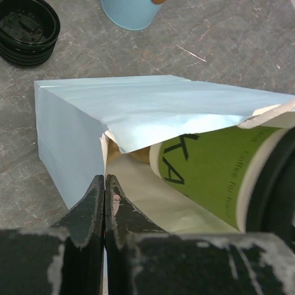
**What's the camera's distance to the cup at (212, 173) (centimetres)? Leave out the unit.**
19.3

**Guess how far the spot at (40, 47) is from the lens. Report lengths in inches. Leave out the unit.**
13.1

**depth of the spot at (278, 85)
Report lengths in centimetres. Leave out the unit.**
63.0

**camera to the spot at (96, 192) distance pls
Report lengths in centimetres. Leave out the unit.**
11.3

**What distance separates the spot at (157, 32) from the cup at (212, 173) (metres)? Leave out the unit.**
0.402

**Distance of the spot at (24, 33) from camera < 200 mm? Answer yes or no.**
No

